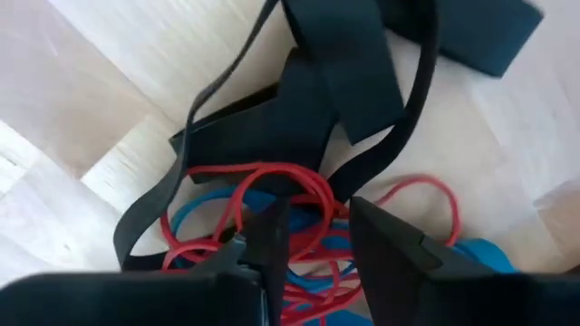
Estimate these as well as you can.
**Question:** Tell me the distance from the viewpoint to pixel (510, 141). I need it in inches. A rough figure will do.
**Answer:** 5

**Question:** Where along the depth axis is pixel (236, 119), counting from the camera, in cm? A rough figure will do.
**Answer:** 10

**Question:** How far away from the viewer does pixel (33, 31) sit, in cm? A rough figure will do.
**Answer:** 10

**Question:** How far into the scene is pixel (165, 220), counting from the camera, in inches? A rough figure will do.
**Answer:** 4

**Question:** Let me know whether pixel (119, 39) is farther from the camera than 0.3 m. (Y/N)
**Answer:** N

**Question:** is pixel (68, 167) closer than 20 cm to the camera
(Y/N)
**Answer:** Y

